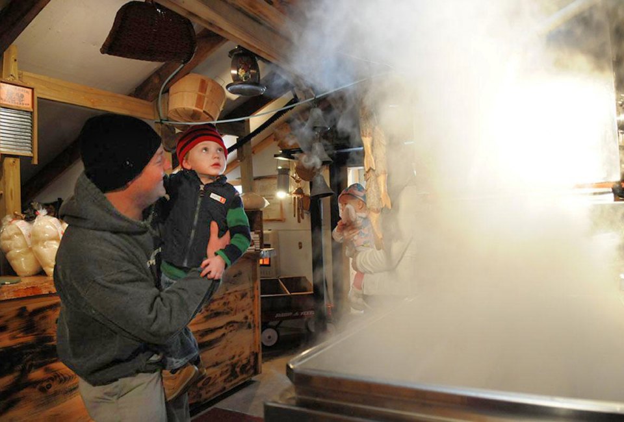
[request] Ignore everything else; how wide is the hanging lantern at [245, 74]?
[reply] 23 centimeters, roughly.
[request] Any idea how wide the young boy at [192, 227] is?
[reply] 29 centimeters wide.
[request] Please work out how wide the red and black striped knit hat is.
[reply] It measures about 17 centimeters.
[request] will need to grip the wooden sap bucket, how wide is it
[reply] The wooden sap bucket: about 35 centimeters.
[request] how long is the thing, the young boy at [192, 227]
[reply] 93 centimeters end to end.
